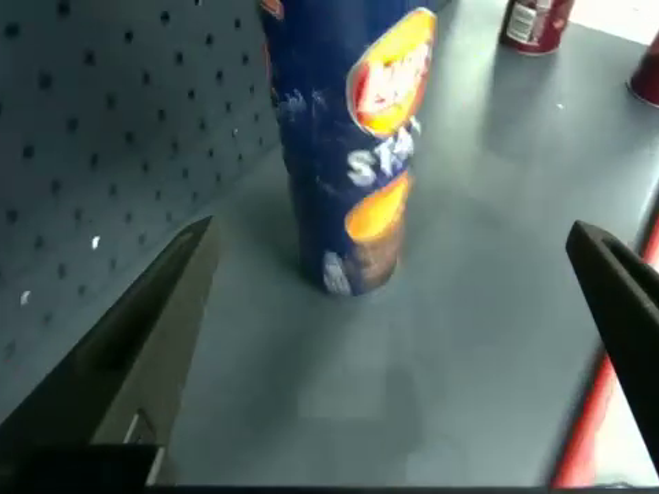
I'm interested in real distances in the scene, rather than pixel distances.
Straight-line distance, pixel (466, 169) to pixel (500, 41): 21.3 cm.
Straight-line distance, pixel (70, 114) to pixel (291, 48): 15.1 cm.
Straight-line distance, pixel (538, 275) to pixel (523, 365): 7.0 cm.
